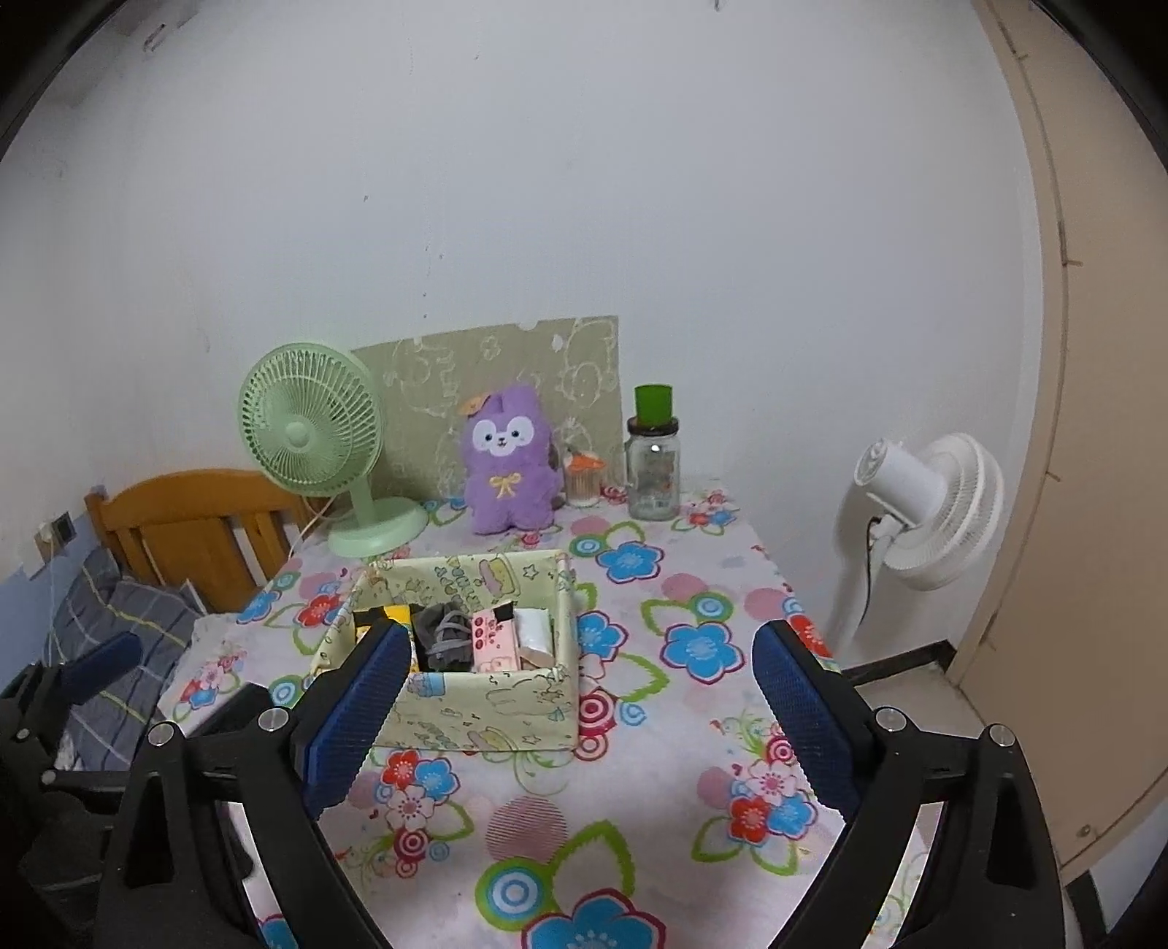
If this photo were placed immediately to the right of another photo, would the white fan at column 942, row 498 be closer to the join than to this photo's outer edge? Answer in JSON.
Answer:
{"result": "no"}
Which half of the picture (right or left) would you mask so that the white fan at column 942, row 498 stays visible? Answer in JSON.
Answer:
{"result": "left"}
